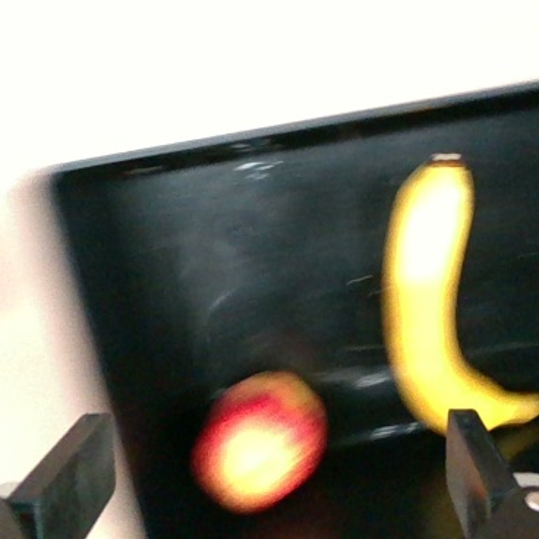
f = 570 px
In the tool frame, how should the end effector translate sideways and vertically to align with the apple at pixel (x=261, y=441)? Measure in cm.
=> 2.5 to the left; 9.3 down
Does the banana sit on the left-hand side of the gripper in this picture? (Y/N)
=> N
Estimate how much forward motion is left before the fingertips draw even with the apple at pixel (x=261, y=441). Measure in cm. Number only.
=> 17.0
